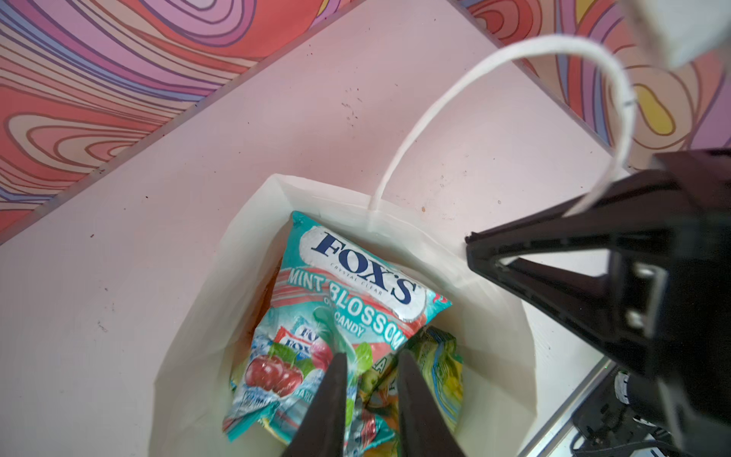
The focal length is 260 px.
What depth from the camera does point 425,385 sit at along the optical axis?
0.08 m

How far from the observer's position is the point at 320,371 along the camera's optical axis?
176 millimetres

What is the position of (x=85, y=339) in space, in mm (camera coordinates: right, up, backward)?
(-414, -157, -374)

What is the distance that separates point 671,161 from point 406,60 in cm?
46.6

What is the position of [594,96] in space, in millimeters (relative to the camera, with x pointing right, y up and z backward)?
(417, 221, -469)

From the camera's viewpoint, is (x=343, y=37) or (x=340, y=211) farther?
(x=343, y=37)

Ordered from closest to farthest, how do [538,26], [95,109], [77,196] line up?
[95,109]
[77,196]
[538,26]

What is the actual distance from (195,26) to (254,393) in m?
0.50

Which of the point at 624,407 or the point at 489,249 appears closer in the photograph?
the point at 489,249

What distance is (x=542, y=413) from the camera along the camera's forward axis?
0.36m

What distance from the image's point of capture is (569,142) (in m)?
0.45

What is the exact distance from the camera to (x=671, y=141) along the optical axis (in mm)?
419

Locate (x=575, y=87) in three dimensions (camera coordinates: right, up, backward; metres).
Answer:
(0.396, 0.243, -0.486)

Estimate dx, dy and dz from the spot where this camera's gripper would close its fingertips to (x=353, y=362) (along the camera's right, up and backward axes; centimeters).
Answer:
(-0.8, -2.7, -5.9)

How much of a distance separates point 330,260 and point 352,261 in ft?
0.05

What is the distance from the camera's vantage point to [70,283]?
1.284 feet

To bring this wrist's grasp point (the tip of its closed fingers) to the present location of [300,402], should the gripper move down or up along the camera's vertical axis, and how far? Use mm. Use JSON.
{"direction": "down", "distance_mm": 62}

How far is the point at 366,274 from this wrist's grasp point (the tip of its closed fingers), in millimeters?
80

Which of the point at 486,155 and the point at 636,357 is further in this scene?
the point at 486,155

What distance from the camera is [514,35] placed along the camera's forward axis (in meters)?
0.52

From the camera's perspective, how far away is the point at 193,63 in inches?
17.08

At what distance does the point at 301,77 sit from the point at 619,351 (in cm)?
53.2

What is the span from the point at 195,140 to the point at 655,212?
55.5cm

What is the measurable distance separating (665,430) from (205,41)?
0.84 m

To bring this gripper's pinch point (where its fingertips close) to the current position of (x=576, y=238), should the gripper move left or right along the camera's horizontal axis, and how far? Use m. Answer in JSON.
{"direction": "right", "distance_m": 0.083}

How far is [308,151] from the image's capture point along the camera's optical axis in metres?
0.44

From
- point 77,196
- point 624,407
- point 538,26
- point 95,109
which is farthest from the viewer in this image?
point 538,26
